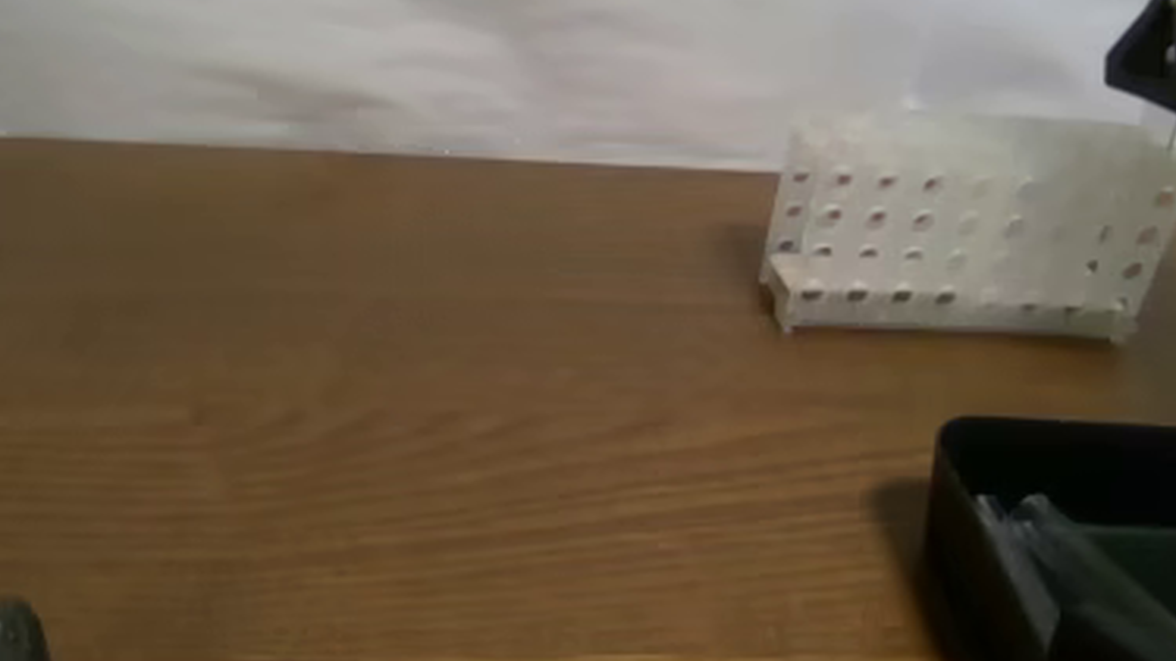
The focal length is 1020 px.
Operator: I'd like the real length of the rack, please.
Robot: 187 mm
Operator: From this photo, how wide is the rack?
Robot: 104 mm
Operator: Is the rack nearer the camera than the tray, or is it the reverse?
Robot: the tray
